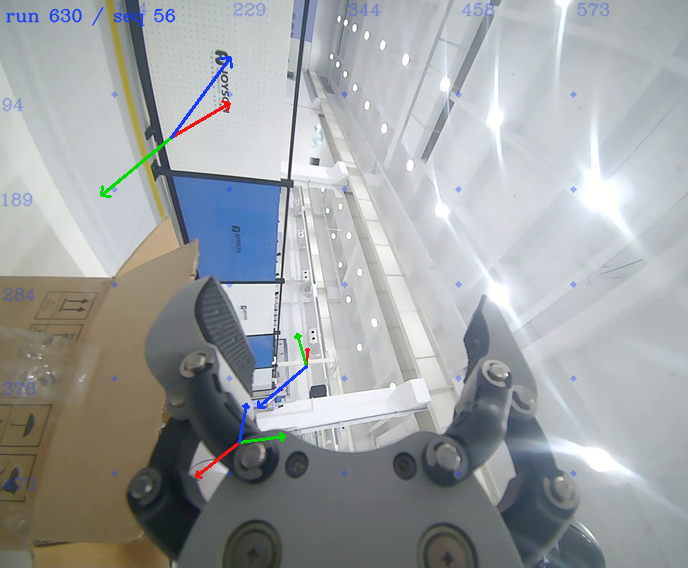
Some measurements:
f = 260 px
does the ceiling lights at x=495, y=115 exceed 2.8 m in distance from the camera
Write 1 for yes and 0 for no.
1
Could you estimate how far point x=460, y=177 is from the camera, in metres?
5.08 m
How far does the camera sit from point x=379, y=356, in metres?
6.22 m
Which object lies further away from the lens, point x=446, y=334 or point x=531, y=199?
point x=446, y=334
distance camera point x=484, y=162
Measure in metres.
4.61 m
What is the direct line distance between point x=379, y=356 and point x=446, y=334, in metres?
1.69 m
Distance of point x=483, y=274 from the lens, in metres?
4.74 m
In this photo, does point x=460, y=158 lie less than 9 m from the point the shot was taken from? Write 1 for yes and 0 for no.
1
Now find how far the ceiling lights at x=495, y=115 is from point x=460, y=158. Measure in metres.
0.93 m
